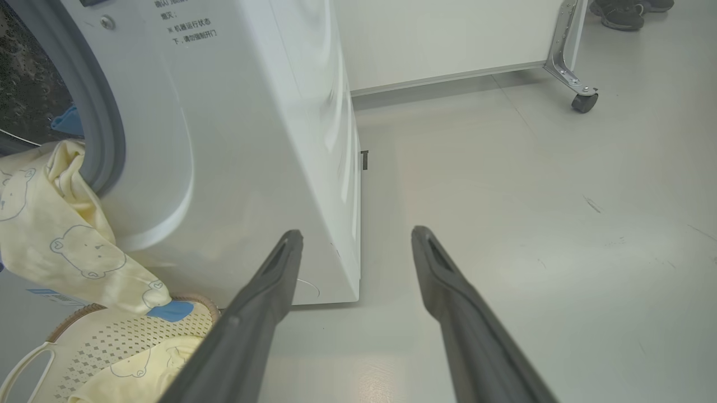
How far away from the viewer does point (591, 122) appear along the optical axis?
67.6 cm

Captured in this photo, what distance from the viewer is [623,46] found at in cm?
90.2

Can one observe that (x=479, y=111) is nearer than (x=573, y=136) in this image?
No

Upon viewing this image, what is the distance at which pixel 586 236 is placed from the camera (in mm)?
485

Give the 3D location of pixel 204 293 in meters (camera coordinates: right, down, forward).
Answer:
(-0.241, 0.145, 0.425)

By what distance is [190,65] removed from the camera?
17.6cm

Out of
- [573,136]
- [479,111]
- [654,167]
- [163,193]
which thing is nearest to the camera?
[163,193]

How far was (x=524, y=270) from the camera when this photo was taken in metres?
0.463

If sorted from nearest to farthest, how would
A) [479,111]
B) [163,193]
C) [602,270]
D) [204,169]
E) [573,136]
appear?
[204,169] < [163,193] < [602,270] < [573,136] < [479,111]

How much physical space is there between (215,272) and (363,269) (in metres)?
0.248

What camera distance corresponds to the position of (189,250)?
1.099 ft

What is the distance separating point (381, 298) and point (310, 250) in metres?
0.197

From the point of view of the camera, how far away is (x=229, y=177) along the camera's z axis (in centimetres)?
24.8

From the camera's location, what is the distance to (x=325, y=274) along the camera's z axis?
1.240ft

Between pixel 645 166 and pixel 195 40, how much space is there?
0.822m

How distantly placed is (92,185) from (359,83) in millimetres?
640

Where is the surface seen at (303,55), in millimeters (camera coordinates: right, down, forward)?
(-54, -145, 270)

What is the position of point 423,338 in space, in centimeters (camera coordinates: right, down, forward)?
(10.0, 21.0, 41.6)

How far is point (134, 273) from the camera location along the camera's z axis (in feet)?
1.058

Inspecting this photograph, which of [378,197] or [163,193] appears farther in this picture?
[378,197]

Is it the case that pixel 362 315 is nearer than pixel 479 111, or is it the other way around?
pixel 362 315

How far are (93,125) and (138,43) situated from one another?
98 mm

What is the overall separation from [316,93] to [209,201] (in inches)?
6.33
